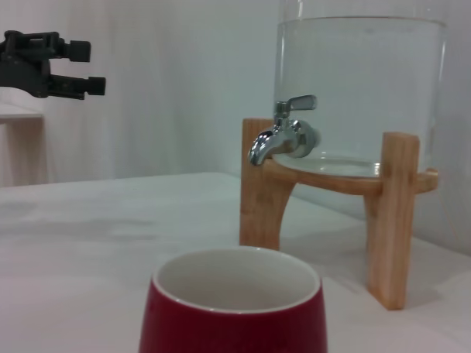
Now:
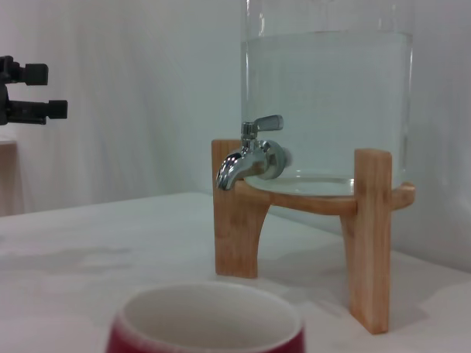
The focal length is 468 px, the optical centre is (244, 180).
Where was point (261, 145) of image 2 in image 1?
[292, 124]
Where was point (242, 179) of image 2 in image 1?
[271, 158]
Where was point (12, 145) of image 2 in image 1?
[38, 118]
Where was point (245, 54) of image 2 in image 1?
[282, 36]
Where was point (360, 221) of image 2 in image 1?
[384, 202]
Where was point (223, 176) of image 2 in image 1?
[255, 153]
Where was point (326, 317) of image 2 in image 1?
[344, 292]
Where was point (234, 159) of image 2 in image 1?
[266, 137]
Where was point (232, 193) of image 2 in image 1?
[260, 170]
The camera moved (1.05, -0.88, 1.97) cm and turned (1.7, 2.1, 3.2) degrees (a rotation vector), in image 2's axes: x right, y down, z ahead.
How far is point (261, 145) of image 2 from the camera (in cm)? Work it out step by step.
Same point in image 1: (292, 124)
Lens distortion: small
With the camera's turn undone = (292, 124) rotated by (-1.7, -2.1, -3.2) degrees = (272, 136)
Disparity in x = 272 - 261 = 11 px
Pixels from centre = 272 - 244 = 28 px
Depth = (focal length × move right - pixels from centre × move ahead) / disparity = (468 × 1.05 - 28 × 1.97) / 11 = (491.4 - 55.16) / 11 = 436.24 / 11 = 39.7 cm
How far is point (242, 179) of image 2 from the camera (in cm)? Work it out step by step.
Same point in image 1: (271, 158)
Lens distortion: small
With the camera's turn undone = (271, 158) rotated by (-1.7, -2.1, -3.2) degrees = (253, 171)
Disparity in x = 253 - 242 = 11 px
Pixels from centre = 253 - 244 = 9 px
Depth = (focal length × move right - pixels from centre × move ahead) / disparity = (468 × 1.05 - 9 × 1.97) / 11 = (491.4 - 17.73) / 11 = 473.67 / 11 = 43.1 cm
